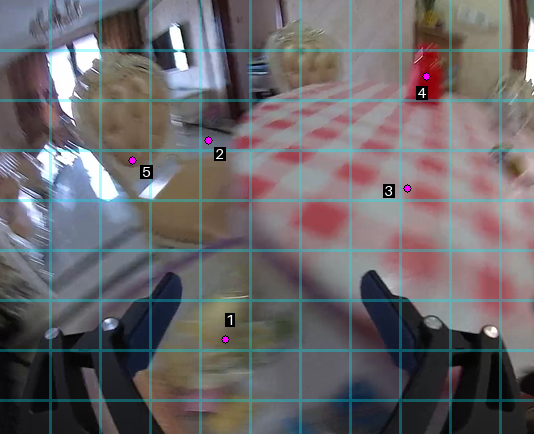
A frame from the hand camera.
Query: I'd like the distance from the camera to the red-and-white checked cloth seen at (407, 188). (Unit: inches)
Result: 11.7
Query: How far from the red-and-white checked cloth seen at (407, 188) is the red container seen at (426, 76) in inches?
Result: 25.6
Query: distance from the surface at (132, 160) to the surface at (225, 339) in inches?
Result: 32.0
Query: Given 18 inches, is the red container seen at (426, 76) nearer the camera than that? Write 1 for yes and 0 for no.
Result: 0
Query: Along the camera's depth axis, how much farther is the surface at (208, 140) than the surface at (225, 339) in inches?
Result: 88.5
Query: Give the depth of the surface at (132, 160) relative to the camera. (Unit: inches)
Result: 31.8
